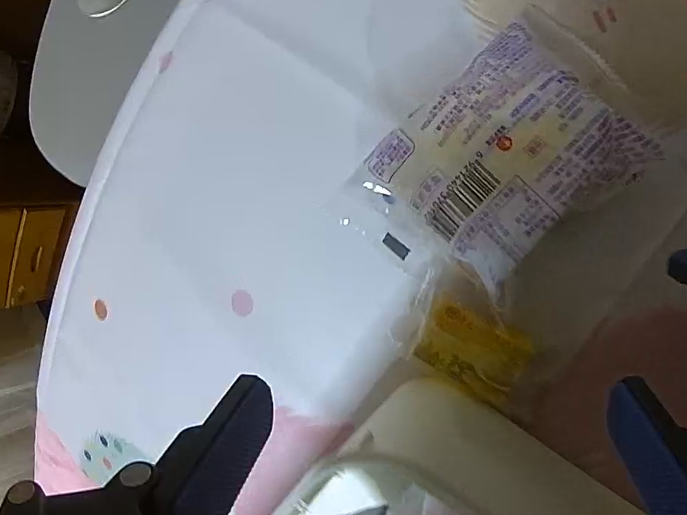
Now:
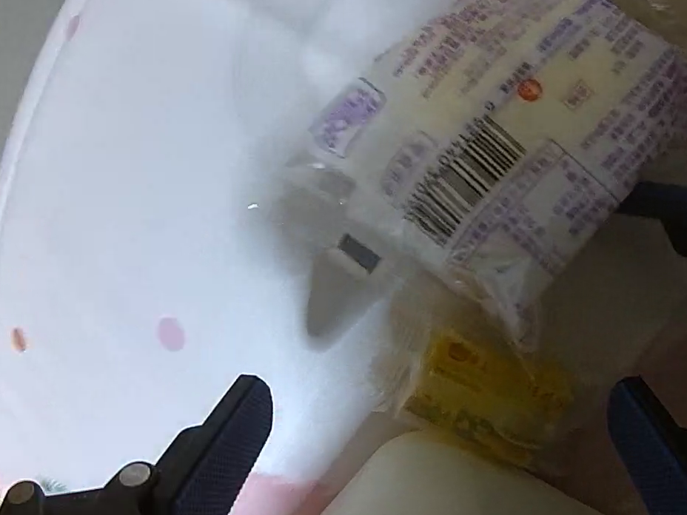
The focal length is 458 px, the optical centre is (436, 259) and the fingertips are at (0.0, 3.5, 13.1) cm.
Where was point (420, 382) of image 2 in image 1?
[425, 334]
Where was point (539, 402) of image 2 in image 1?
[509, 353]
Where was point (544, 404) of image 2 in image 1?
[513, 354]
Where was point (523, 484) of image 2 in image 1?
[501, 426]
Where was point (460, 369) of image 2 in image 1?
[453, 325]
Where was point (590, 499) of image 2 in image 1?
[556, 447]
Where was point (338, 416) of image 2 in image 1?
[366, 365]
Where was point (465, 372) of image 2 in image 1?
[456, 328]
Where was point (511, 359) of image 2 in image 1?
[490, 318]
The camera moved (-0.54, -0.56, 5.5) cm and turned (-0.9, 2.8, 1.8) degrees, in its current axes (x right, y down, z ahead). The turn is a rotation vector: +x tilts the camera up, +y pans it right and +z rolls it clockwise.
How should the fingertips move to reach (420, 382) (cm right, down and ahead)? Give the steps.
In image 1: (425, 334)
Lens distortion: small
Without the rotation = (425, 334) rotated by (0.9, -2.8, -1.8) degrees = (405, 327)
Disparity in y = 327 - 382 = -55 px
Pixels from centre = 327 - 259 = 68 px
Depth = (focal length × move down - pixels from centre × move ahead) / disparity = (458 × (-0.56) - 68 × 5.5) / (-55) = (-256.48 - 374) / (-55) = -630.48 / (-55) = 11.5 cm
Right of the camera = (x - centre x) × depth / focal length = (420 - 436) × 11.5 / 458 = -0.4 cm
Down from the camera = (y - centre y) × depth / focal length = (382 - 259) × 11.5 / 458 = 3.1 cm
From the fingertips = (right, down, depth) - fingertips = (-0.4, 3.1, 11.5) - (0.0, 3.5, 13.1) = (-0.4, -0.4, -1.6) cm
Between the fingers? yes
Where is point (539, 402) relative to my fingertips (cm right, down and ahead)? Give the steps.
In image 1: (509, 353)
Lens distortion: small
Without the rotation = (509, 353) rotated by (0.9, -2.8, -1.8) degrees = (489, 343)
Disparity in y = 343 - 402 = -59 px
Pixels from centre = 343 - 259 = 84 px
Depth = (focal length × move down - pixels from centre × move ahead) / disparity = (458 × (-0.56) - 84 × 5.5) / (-59) = (-256.48 - 462) / (-59) = -718.48 / (-59) = 12.2 cm
Right of the camera ≈ 2.9 cm
Down from the camera ≈ 4.0 cm
From the fingertips = (right, down, depth) - fingertips = (2.9, 4.0, 12.2) - (0.0, 3.5, 13.1) = (2.9, 0.5, -0.9) cm
Between the fingers? maybe
